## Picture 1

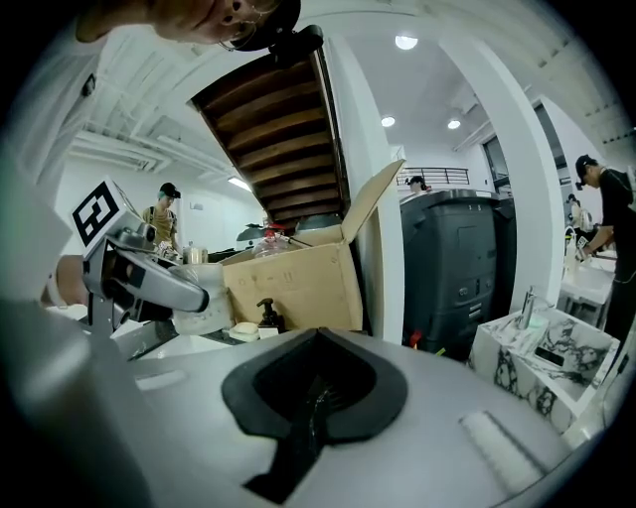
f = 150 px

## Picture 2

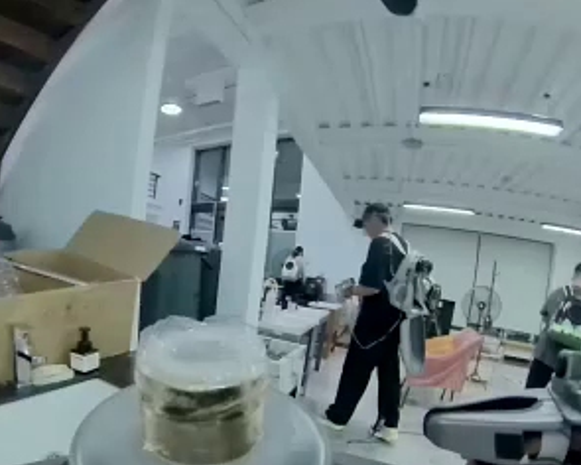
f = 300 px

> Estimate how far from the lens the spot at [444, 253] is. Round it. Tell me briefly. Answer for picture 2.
5.86m or so.
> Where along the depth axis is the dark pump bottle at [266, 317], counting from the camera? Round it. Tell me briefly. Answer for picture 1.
Around 0.43m.
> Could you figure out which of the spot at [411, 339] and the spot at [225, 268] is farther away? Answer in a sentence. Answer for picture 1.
The spot at [411, 339] is further.
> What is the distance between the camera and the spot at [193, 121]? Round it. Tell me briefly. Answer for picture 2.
Maybe 6.91m.
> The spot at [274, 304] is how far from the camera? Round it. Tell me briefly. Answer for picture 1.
Around 0.47m.
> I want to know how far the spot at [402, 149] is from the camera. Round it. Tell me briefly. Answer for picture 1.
Somewhere near 4.72m.
